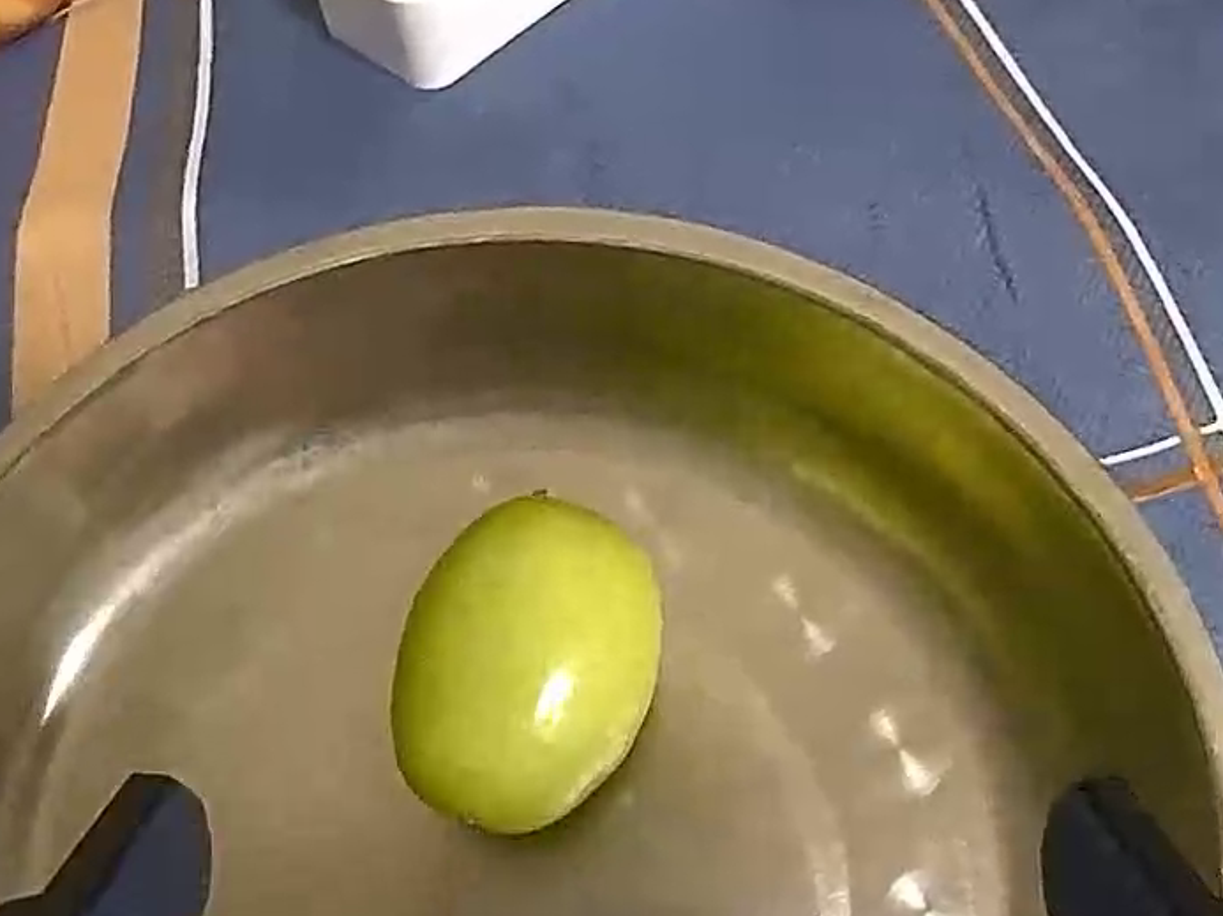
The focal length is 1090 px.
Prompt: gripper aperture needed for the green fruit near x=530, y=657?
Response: ~3.8 cm.

